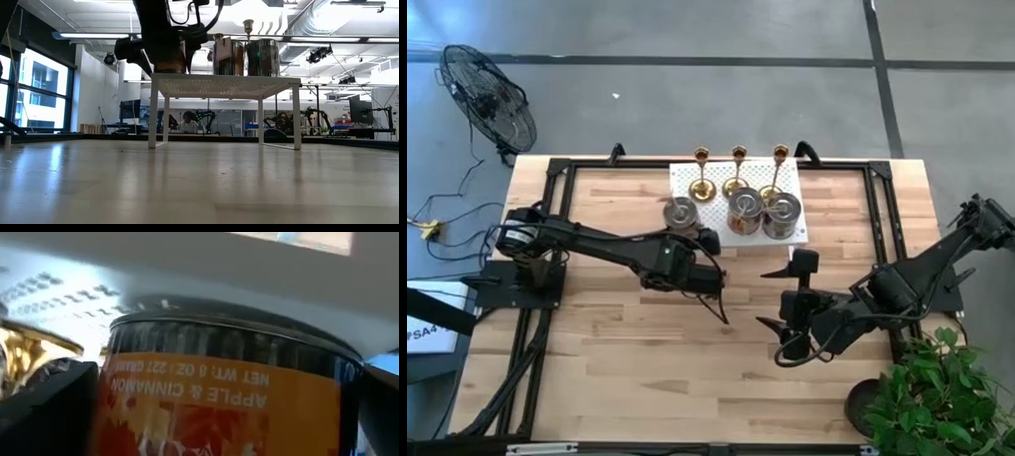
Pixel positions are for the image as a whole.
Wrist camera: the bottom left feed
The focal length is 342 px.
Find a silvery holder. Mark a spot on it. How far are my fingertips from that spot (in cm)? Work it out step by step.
Where the fingertips would meet: pixel (235, 380), depth ≈ 11.0 cm
Silvery holder: pixel (221, 413), depth ≈ 7.0 cm
Forward = object depth − fingertip depth = 7.0 − 11.0 = -4.0 cm
Right of the fingertips ≈ -0.6 cm
Down from the fingertips ≈ 0.0 cm
Distance = √(forward² + right² + down²) = √((-4.0)² + (-0.6)² + 0.0²) = 4.0 cm
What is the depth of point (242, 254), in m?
0.073
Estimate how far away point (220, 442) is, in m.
0.068
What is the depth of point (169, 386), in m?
0.073
